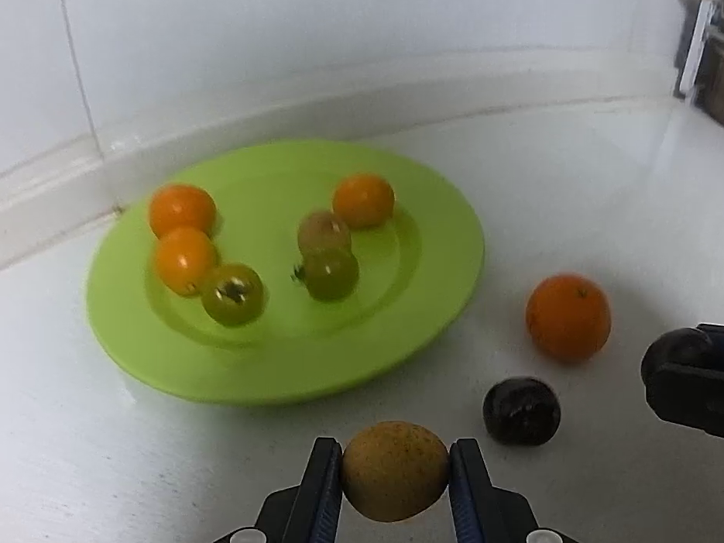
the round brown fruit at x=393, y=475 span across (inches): 1.0
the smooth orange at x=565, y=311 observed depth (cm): 19.8
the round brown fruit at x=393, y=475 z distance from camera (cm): 10.4
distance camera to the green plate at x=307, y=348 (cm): 20.3
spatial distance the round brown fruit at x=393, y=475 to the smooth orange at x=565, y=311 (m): 0.127
